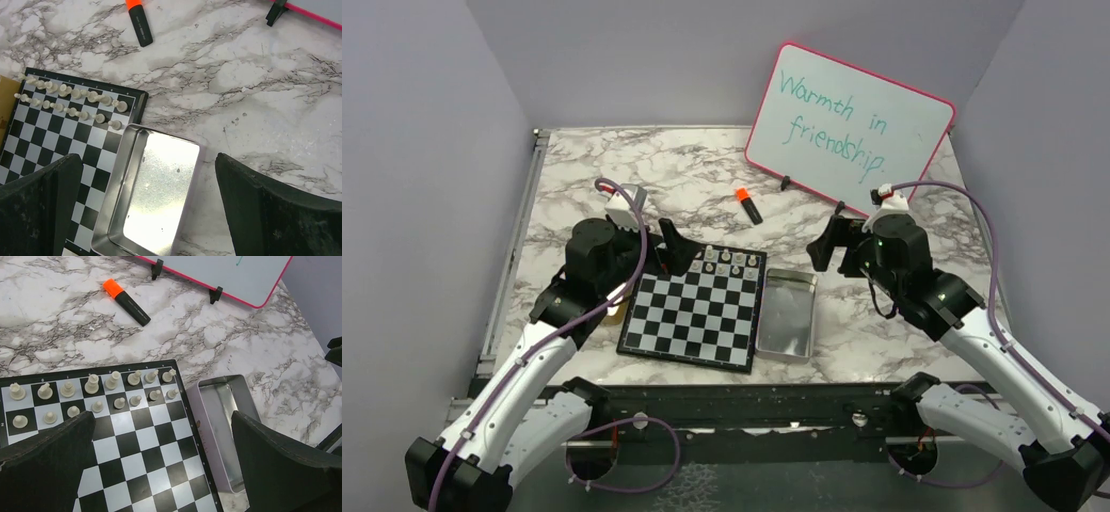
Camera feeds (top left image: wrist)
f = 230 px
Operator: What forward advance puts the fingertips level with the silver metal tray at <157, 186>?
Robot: 7.9cm along the approach axis.
